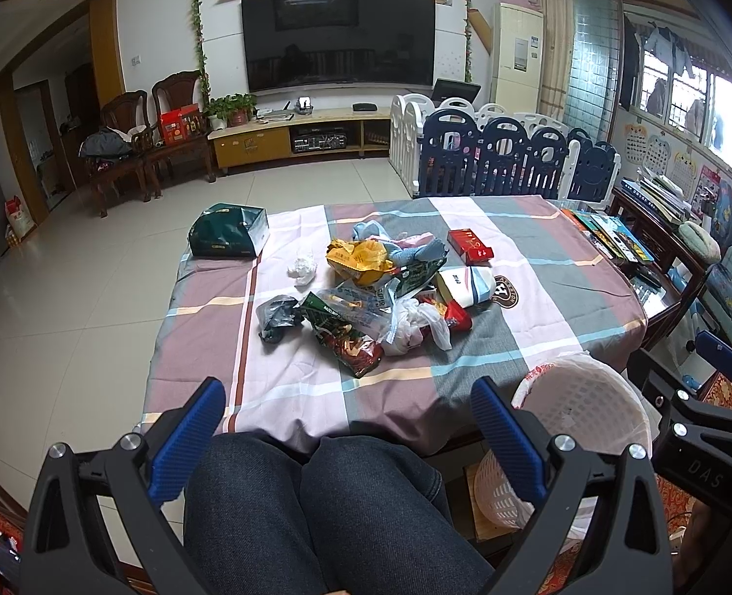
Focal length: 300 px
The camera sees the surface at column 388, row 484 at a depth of 9.2 in.
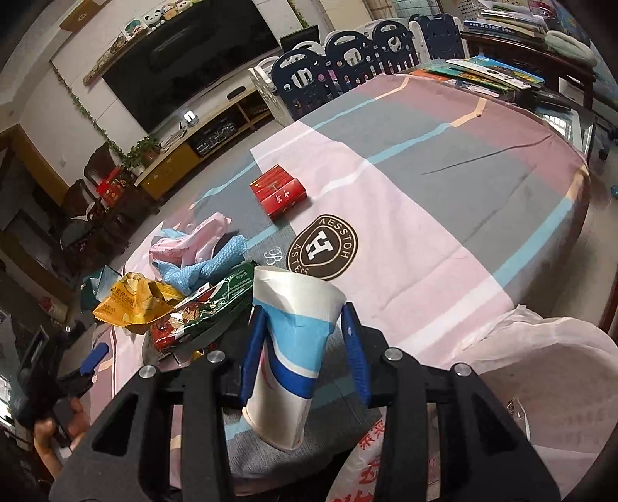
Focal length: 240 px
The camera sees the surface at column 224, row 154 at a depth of 79.9 in.
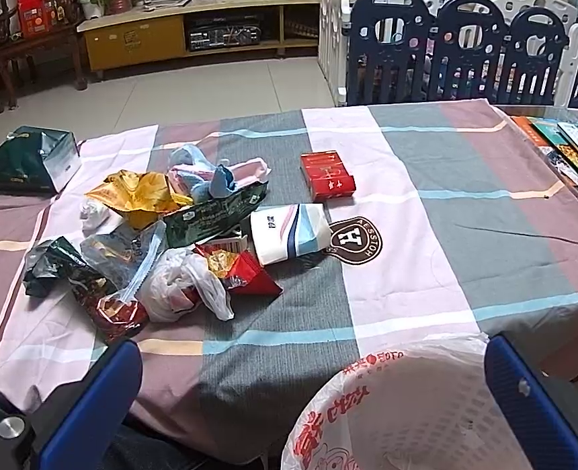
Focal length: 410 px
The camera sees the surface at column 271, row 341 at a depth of 15.6 in.
